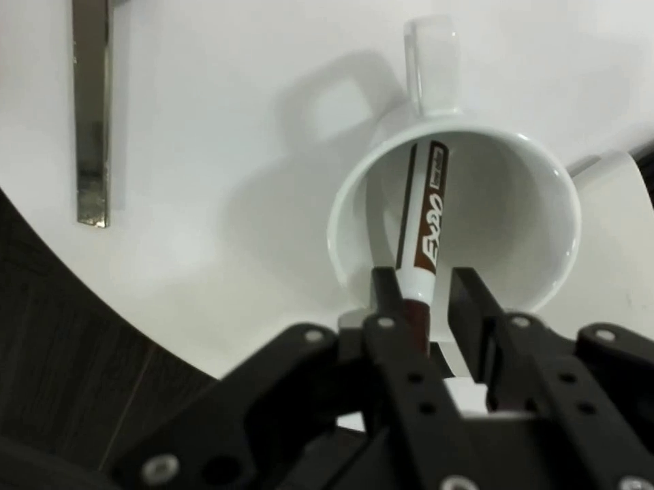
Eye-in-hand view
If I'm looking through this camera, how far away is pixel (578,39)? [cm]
about 22.9cm

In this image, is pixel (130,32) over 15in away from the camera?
no

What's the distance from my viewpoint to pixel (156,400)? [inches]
about 58.5in

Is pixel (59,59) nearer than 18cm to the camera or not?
no

